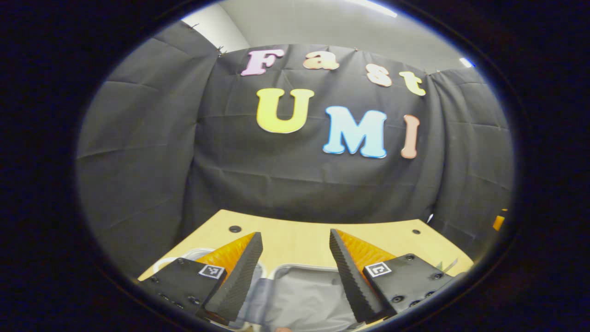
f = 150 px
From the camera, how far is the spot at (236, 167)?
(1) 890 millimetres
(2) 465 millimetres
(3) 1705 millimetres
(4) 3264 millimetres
1
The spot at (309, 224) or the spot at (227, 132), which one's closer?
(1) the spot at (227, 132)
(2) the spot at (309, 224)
2
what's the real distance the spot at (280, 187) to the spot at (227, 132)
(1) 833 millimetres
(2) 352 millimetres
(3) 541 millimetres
3
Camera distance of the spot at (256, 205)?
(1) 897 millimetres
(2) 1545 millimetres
1
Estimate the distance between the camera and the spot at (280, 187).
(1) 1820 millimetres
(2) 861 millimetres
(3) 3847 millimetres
2
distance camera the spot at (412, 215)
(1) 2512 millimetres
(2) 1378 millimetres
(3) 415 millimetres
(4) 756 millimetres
4
